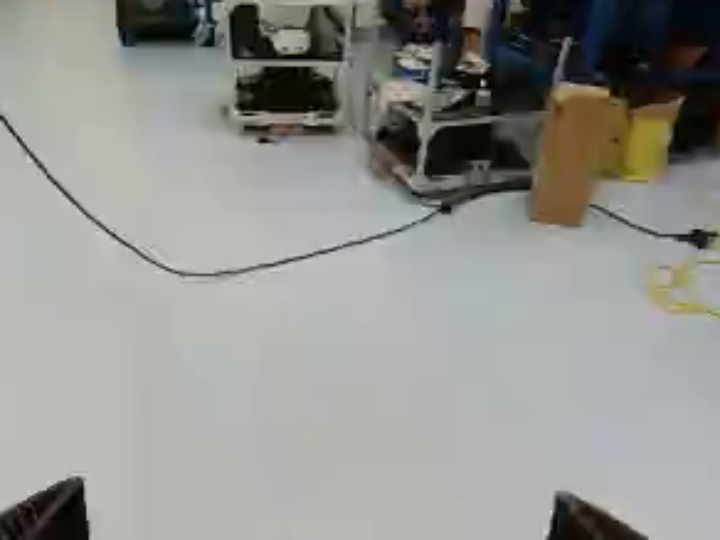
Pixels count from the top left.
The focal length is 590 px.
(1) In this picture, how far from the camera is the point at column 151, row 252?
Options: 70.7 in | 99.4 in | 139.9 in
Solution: 70.7 in
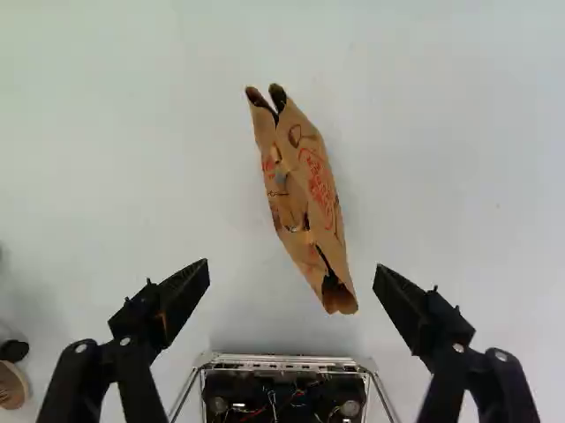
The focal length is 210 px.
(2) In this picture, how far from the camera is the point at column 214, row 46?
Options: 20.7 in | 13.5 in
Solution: 20.7 in
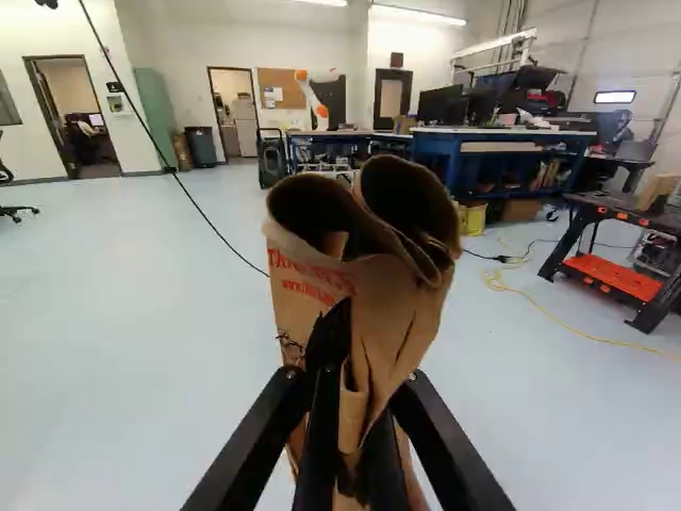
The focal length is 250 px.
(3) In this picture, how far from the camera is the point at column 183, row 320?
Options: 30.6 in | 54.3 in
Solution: 54.3 in
